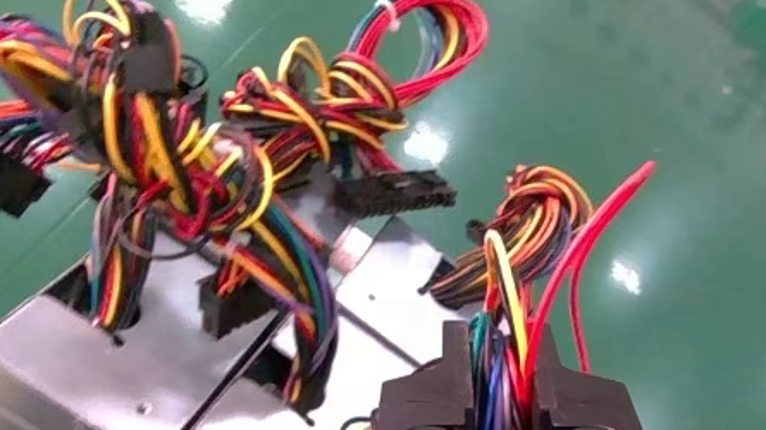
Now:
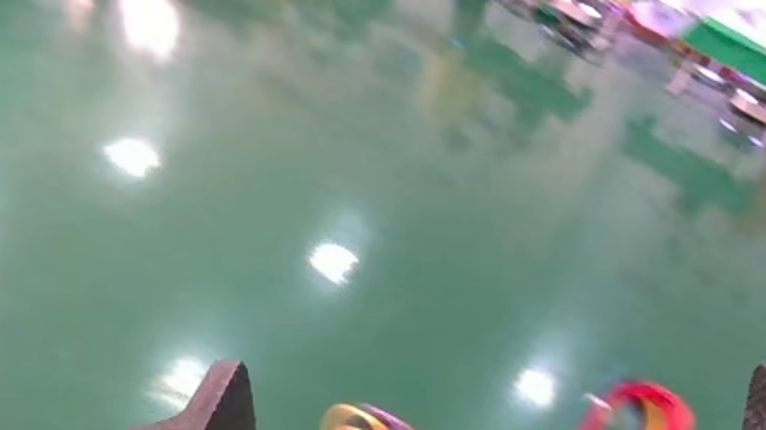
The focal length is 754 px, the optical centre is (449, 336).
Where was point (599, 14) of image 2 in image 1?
out of view
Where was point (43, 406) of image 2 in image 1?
out of view
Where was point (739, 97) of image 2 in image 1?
out of view
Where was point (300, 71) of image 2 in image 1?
out of view
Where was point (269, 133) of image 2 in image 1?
out of view
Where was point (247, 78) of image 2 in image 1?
out of view
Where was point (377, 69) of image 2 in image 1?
out of view
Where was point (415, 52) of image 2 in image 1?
out of view
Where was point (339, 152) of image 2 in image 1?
out of view
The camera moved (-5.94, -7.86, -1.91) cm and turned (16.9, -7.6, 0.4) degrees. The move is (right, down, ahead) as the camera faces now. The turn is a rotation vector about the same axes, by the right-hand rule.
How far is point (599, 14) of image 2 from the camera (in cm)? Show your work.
In image 1: out of view, so can't triangulate
Depth ≈ 420.1 cm
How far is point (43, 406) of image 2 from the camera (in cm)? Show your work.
In image 1: out of view, so can't triangulate
Depth ≈ 142.6 cm
